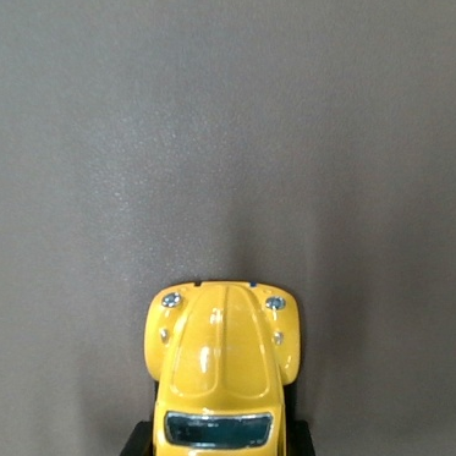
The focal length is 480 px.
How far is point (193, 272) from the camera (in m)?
0.152
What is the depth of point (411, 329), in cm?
15.2
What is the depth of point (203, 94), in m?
0.146
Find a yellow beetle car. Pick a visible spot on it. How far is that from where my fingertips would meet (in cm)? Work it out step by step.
Where the fingertips would meet: pixel (221, 446), depth: about 16.4 cm
Yellow beetle car: pixel (220, 340), depth: about 13.6 cm
Forward = object depth - fingertip depth = 13.6 - 16.4 = -2.8 cm
Right of the fingertips: about 0.2 cm
Down from the fingertips: about -4.1 cm
Straight-line distance = sqrt(forward^2 + right^2 + down^2) = sqrt((-2.8)^2 + 0.2^2 + (-4.1)^2) = 5.0 cm
